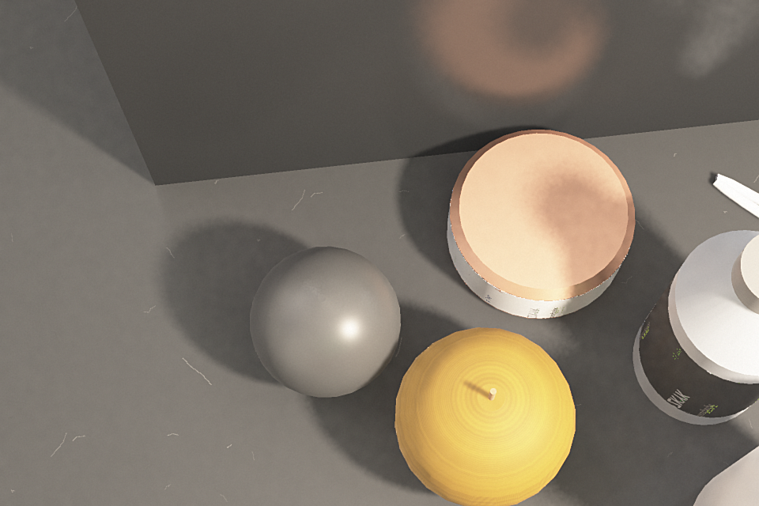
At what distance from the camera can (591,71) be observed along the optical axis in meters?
0.540

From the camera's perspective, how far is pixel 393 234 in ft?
1.931

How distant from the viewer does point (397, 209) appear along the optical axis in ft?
1.946

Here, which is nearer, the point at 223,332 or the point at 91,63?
the point at 223,332

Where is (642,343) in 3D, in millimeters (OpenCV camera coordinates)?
(118, 41, 545)

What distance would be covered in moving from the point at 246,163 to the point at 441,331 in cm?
12.4

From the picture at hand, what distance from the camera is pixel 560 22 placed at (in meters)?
0.497

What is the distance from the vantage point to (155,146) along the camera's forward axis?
559mm

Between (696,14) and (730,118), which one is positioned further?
(730,118)

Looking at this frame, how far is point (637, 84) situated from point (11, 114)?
30.8cm

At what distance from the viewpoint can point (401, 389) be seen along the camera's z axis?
1.693 ft

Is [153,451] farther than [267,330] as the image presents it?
Yes

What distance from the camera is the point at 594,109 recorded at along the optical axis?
576 millimetres

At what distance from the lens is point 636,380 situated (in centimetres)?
56.3

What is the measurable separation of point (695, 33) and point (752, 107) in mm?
92

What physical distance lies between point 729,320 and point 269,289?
0.189 m

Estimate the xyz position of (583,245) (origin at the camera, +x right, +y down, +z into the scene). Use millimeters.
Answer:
(92, -3, 549)
